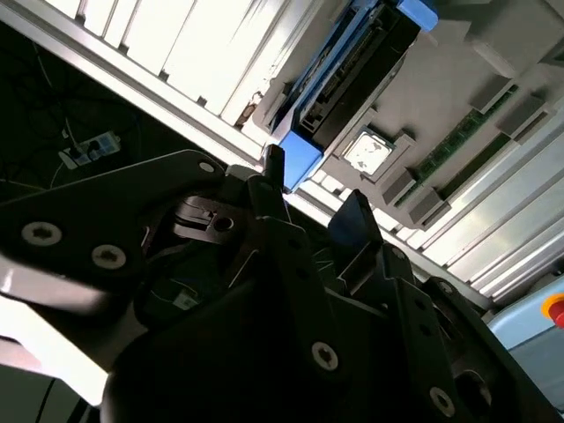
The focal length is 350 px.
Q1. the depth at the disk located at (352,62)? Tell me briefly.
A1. Maybe 15 centimeters.

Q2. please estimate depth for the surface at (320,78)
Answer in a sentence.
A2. The surface at (320,78) sits about 18 centimeters away.

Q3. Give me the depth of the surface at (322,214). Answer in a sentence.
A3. Its depth is about 37 centimeters.

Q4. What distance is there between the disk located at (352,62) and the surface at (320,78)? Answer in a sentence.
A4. They're about 3 centimeters apart.

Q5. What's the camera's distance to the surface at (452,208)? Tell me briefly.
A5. Looks like 36 centimeters.

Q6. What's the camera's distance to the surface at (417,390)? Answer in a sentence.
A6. The camera is 7 centimeters from the surface at (417,390).

